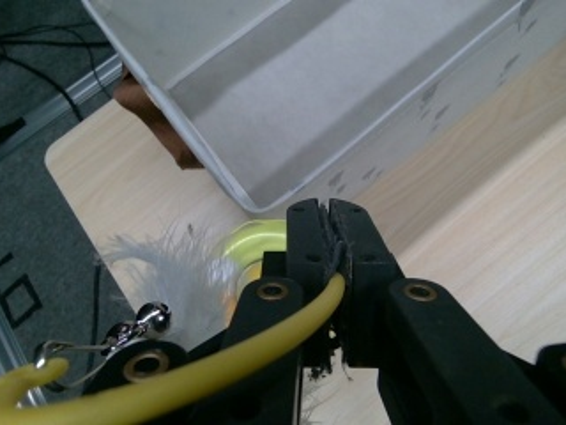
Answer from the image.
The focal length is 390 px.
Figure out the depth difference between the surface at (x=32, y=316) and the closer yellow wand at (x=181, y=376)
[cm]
108.1
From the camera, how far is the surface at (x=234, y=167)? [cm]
47.9
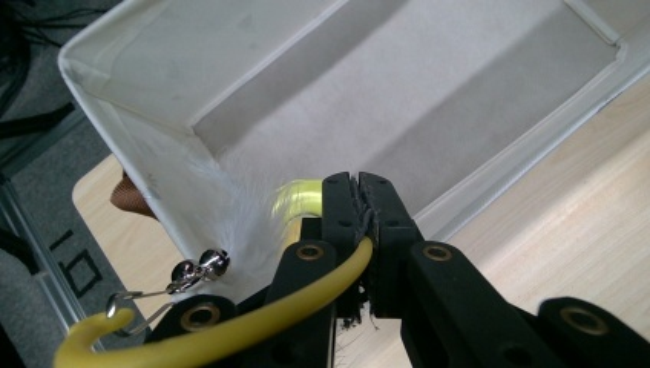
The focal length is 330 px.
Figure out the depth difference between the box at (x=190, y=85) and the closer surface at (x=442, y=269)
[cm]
30.1
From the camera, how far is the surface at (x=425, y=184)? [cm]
38.4
